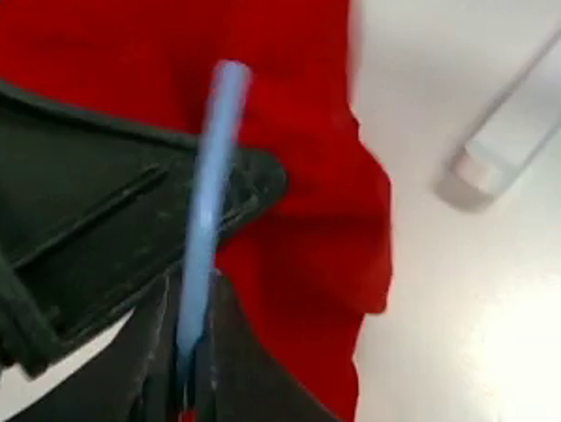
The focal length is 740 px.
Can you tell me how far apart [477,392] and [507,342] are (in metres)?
0.03

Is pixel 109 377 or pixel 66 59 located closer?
pixel 109 377

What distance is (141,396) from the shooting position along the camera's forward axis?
0.09 m

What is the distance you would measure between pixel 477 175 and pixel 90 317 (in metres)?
0.27

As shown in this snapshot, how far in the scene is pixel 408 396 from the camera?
37.9 centimetres

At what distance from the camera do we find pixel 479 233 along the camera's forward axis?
40.6 cm

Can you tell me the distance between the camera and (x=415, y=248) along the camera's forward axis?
40.8cm

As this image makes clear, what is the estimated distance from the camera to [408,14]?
1.526 ft

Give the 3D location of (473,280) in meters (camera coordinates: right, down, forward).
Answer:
(0.100, 0.036, 0.397)

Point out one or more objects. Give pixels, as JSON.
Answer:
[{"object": "hanger", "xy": [212, 175]}]

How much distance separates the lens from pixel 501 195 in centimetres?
41.3

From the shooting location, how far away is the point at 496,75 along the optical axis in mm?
441

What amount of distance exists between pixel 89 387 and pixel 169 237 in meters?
0.10

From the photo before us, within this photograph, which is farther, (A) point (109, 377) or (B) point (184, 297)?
(B) point (184, 297)

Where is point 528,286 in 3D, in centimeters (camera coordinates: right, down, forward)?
(12.6, 3.8, 39.2)

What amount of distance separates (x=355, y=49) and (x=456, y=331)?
18.1 centimetres

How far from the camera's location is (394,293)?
1.311ft
